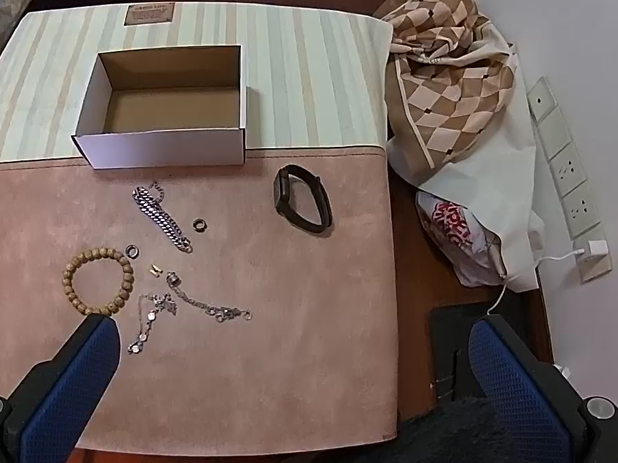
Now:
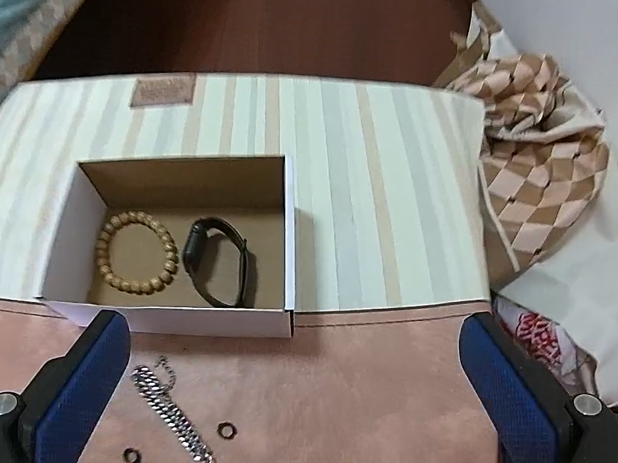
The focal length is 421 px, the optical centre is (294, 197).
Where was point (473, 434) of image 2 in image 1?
[373, 233]
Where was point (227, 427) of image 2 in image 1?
[200, 223]
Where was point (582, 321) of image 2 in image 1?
[486, 205]
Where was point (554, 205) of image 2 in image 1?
[464, 115]
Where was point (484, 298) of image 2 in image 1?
[379, 146]
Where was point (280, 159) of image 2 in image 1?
[237, 47]
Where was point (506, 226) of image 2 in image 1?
[422, 130]
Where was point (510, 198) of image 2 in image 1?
[426, 109]
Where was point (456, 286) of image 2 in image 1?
[359, 135]
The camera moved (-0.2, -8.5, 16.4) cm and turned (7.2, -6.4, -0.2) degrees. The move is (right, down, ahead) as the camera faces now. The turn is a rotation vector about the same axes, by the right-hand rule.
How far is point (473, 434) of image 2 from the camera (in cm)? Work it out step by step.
In image 1: (373, 233)
Lens distortion: too large to triangulate
Estimated depth ≈ 25.7 cm
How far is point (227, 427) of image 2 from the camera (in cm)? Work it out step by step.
In image 1: (200, 223)
Lens distortion: too large to triangulate
Estimated depth ≈ 26.6 cm
